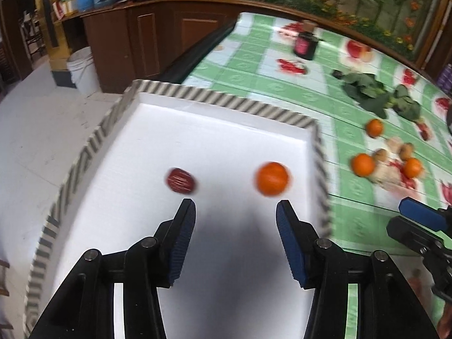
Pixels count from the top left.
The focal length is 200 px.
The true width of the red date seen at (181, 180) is one inch.
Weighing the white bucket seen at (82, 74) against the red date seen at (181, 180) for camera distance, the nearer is the red date.
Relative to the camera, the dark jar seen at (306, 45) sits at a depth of fifteen inches.
